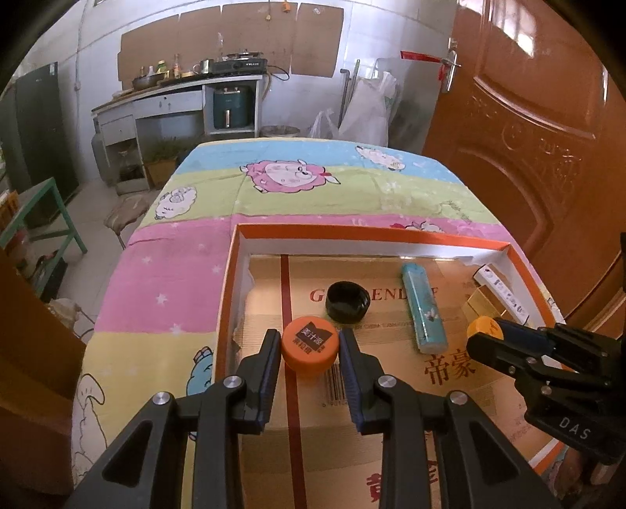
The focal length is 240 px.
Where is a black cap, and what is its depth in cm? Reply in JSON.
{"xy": [348, 301], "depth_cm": 16.4}
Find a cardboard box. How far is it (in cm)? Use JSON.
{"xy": [312, 458], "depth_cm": 10.1}
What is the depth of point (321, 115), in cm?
97.2
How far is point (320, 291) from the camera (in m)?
0.18
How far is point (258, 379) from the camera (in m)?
0.08
